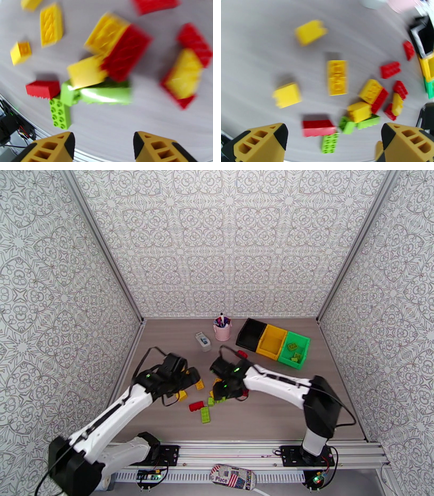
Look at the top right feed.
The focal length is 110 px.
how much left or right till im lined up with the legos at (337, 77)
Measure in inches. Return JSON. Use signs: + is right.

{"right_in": 0.4}

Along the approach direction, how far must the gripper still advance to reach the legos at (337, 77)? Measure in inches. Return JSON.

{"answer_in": 5.0}

